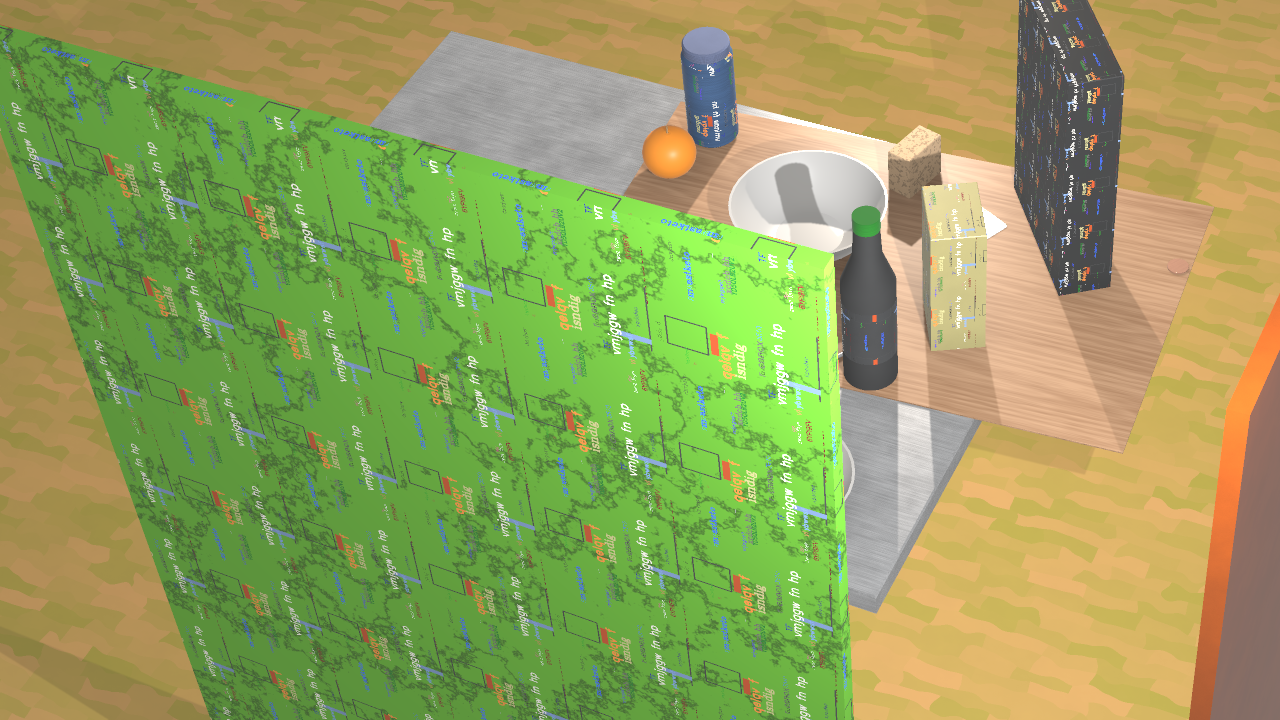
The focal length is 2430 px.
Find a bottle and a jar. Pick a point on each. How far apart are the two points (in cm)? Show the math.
Bottle: at (868, 307), depth ≈ 256.3 cm
Jar: at (709, 87), depth ≈ 288.8 cm
Difference across the image ≈ 31.2 cm
Depth difference = 288.8 - 256.3 = 32.5 cm
Total distance = √(difference across the image² + depth difference²) = √(31.2² + 32.5²) = 45.1 cm
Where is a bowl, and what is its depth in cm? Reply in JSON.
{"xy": [806, 198], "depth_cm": 286.7}
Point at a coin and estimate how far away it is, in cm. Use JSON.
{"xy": [1178, 266], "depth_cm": 274.3}
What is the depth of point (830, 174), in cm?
286.0
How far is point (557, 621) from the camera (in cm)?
256.6
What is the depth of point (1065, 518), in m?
3.477
